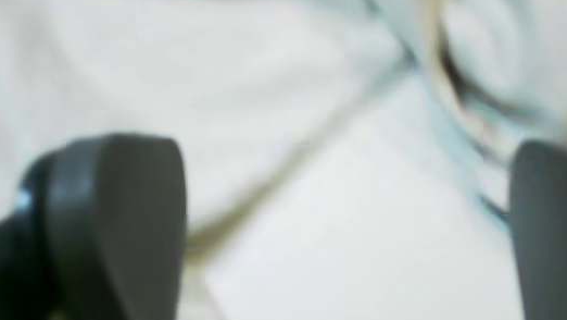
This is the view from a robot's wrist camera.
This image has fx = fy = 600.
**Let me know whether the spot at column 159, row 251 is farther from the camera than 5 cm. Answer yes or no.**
yes

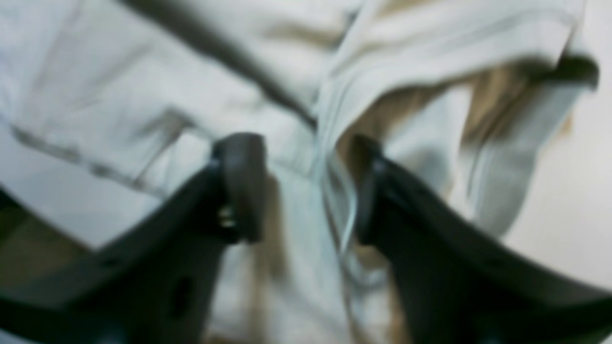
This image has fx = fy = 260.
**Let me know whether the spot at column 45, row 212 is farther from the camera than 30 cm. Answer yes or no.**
no

